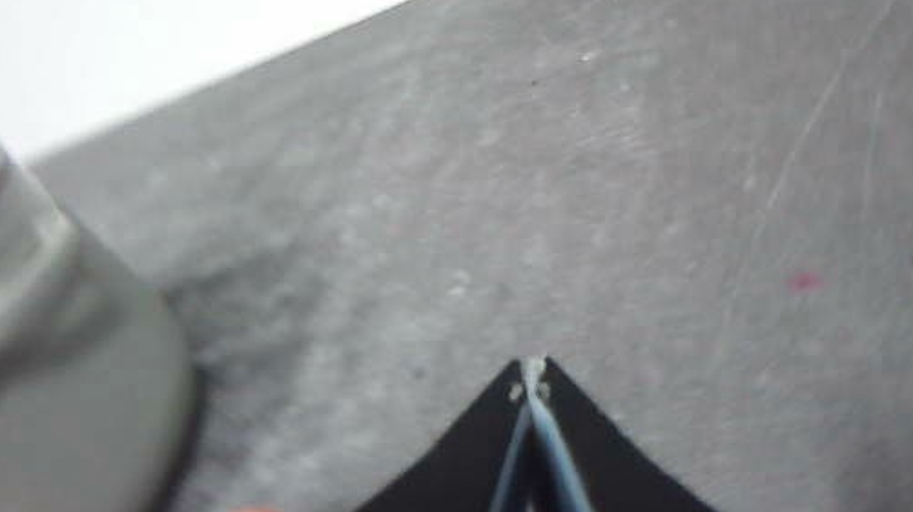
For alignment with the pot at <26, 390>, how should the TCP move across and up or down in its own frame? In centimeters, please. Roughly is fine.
left 17 / down 8
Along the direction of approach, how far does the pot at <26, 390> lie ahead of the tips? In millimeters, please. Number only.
128
